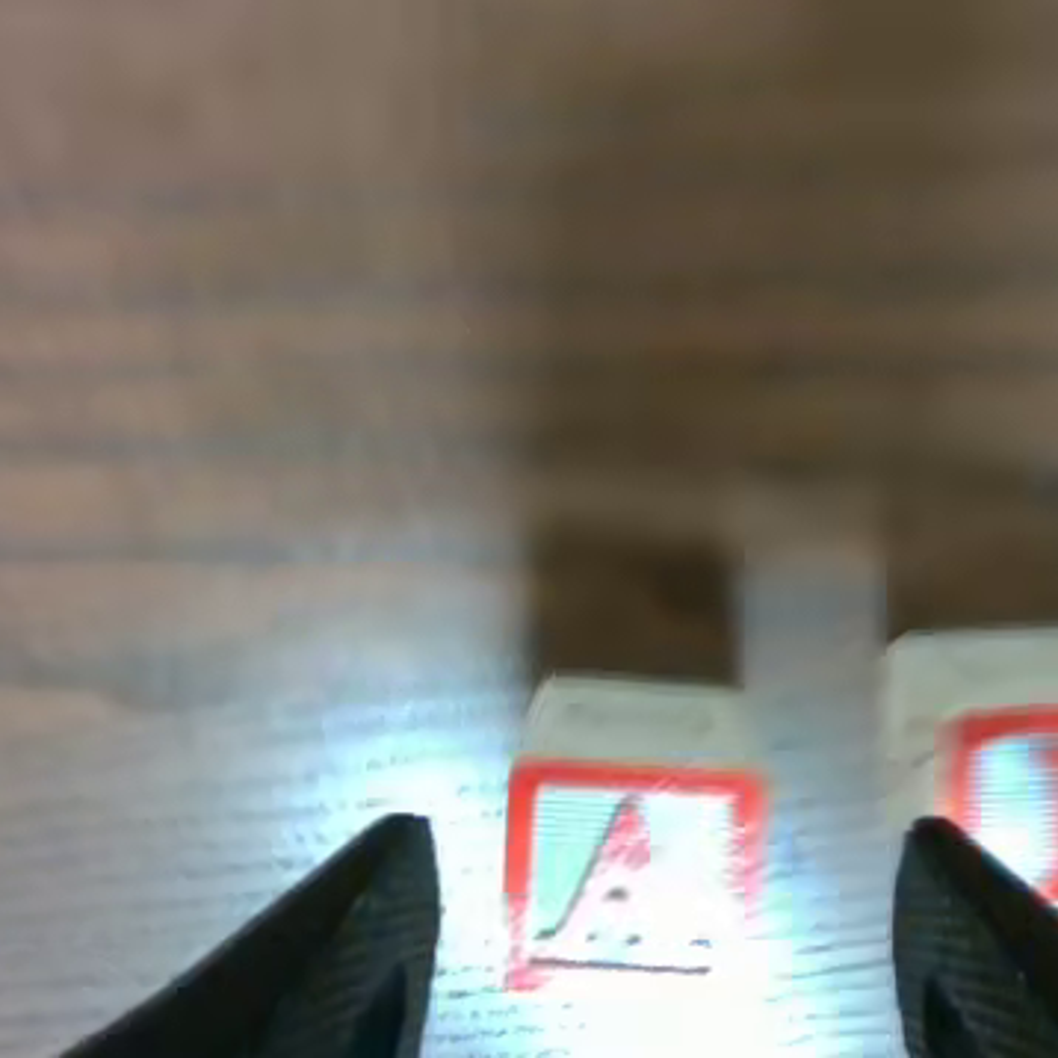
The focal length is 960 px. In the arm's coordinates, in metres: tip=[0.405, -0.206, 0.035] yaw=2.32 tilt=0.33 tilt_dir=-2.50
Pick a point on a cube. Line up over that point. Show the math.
Cube: at (628, 870)
Where the gripper would land: (644, 803)
Offset right in the image ≈ -0.003 m
Offset up in the image ≈ -0.009 m
Image right, in the arm's axes = (cos(yaw), sin(yaw)) = (cos(2.32), sin(2.32)) = (-0.681, 0.732)
Image up, in the arm's axes = (-sin(yaw), cos(yaw)) = (-0.732, -0.681)
Move = offset right * image right + offset up * image up = -0.003 * (-0.681, 0.732) + (-0.009) * (-0.732, -0.681) = (0.009, 0.004) m
Goal = tip + move = (0.405, -0.206) + (0.009, 0.004) = (0.414, -0.202) m
Distance to move = sqrt(0.009^2 + 0.004^2) = 0.010 m
Lined up to begin with (within 0.02 m)? 0.010 < 0.02, so yes
